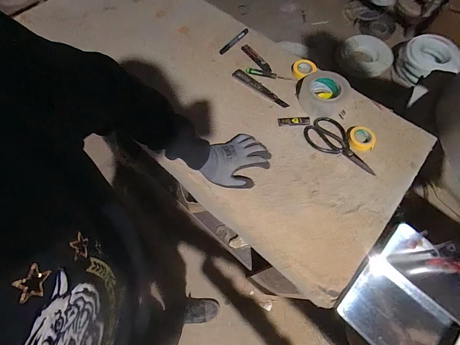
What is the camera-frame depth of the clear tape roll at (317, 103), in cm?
64.6
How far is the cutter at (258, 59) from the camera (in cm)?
73.6
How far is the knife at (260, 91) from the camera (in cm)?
68.4
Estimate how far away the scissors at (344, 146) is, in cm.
61.6
